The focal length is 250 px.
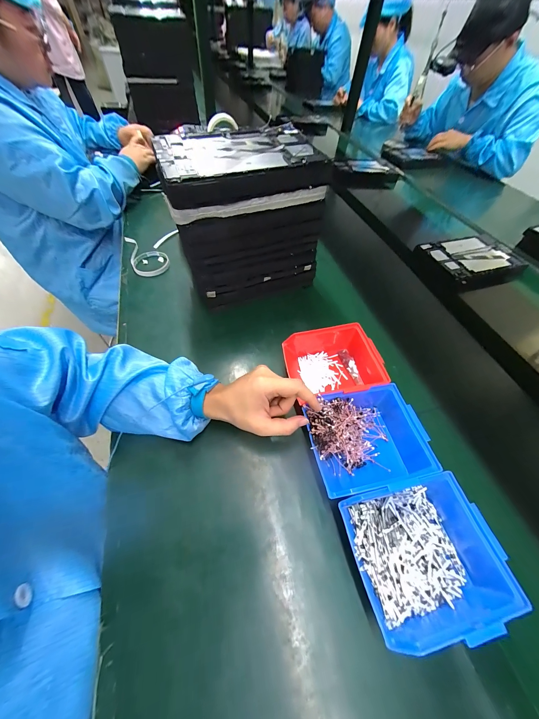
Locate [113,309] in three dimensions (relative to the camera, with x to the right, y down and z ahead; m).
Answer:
(-0.536, -0.172, 0.851)

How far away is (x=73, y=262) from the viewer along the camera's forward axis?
77.2 cm

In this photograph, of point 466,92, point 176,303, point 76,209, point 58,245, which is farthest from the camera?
point 466,92

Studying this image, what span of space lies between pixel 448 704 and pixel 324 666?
11.3cm

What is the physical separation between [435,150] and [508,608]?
1.438m

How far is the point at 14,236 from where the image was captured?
2.383 feet

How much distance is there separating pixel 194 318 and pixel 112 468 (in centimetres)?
29.0

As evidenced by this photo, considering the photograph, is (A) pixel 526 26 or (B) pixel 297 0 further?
(B) pixel 297 0

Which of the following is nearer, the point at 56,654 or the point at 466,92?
the point at 56,654

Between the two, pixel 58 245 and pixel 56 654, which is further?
pixel 58 245

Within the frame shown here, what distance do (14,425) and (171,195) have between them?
32.2cm

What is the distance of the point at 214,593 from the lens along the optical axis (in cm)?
27.7

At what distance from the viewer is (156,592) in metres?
0.275

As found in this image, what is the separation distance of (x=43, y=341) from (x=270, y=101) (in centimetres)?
237.4

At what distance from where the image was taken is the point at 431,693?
9.16 inches

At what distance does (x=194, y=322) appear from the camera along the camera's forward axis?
1.647ft

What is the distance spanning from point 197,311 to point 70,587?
42.6cm

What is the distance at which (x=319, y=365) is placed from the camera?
43.6 centimetres

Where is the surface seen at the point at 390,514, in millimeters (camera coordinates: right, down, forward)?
(145, 185, 295)

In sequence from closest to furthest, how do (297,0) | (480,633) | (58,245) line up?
(480,633) < (58,245) < (297,0)

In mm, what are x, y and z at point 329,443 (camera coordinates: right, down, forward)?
(80, 111, 327)

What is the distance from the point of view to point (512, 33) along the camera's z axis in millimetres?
796

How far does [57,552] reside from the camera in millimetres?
281
